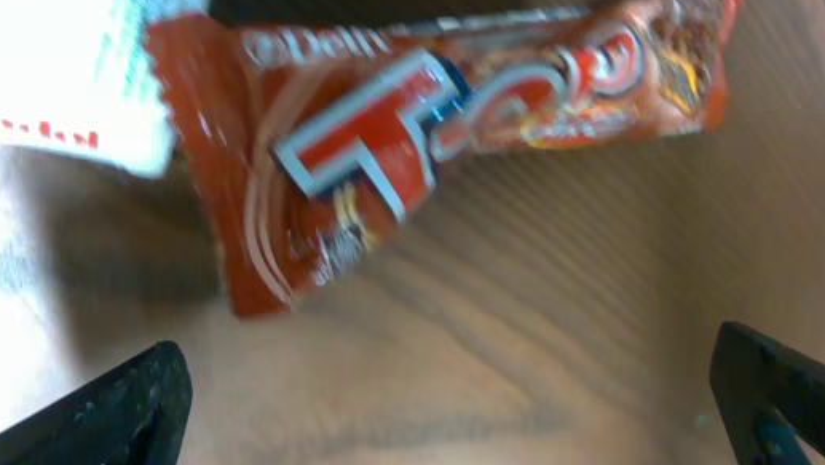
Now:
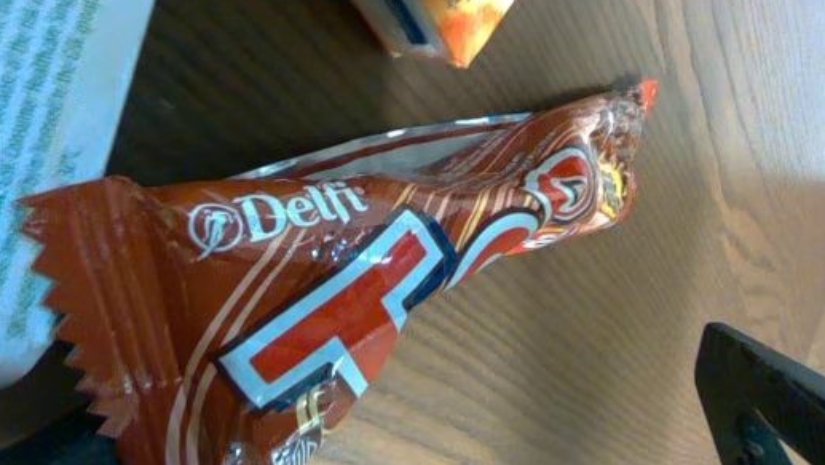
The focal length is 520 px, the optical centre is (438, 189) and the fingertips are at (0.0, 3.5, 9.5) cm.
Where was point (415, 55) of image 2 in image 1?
out of view
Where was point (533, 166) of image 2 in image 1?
[569, 36]
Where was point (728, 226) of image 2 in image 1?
out of view
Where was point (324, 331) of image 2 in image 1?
[350, 133]
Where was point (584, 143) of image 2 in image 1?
[638, 25]
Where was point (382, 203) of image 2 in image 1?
[404, 47]
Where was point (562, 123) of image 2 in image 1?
[612, 5]
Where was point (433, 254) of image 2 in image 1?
[446, 87]
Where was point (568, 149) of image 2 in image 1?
[614, 26]
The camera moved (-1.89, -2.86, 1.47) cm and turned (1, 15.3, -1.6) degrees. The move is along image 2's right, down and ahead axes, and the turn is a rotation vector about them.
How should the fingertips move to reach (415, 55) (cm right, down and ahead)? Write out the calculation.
Same point in image 1: out of view, so can't triangulate
Depth ≈ 10.2 cm
Right of the camera = (x - centre x) * depth / focal length = (415 - 438) * 10.2 / 520 = -0.5 cm
Down from the camera = (y - centre y) * depth / focal length = (55 - 189) * 10.2 / 520 = -2.6 cm
From the fingertips = (right, down, depth) - fingertips = (-0.5, -2.6, 10.2) - (0.0, 3.5, 9.5) = (-0.5, -6.1, 0.7) cm
Would closing now pinch that exact spot? no
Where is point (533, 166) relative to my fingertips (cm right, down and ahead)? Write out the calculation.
Same point in image 1: (569, 36)
Lens distortion: small
Corrected for the turn = (569, 36) rotated by (-1, -15.3, 1.6) degrees = (431, 52)
Parallax in y = 52 - 166 = -114 px
Pixels from centre = 52 - 189 = -137 px
Depth = (focal length * move down - pixels from centre * move ahead) / parallax = (520 * (-2.86) - (-137) * 1.47) / (-114) = (-1487.2 - (-201.39)) / (-114) = -1285.81 / (-114) = 11.3 cm
Right of the camera = (x - centre x) * depth / focal length = (533 - 438) * 11.3 / 520 = 2.1 cm
Down from the camera = (y - centre y) * depth / focal length = (166 - 189) * 11.3 / 520 = -0.5 cm
From the fingertips = (right, down, depth) - fingertips = (2.1, -0.5, 11.3) - (0.0, 3.5, 9.5) = (2.1, -4.0, 1.8) cm
Would closing now pinch that exact spot? no
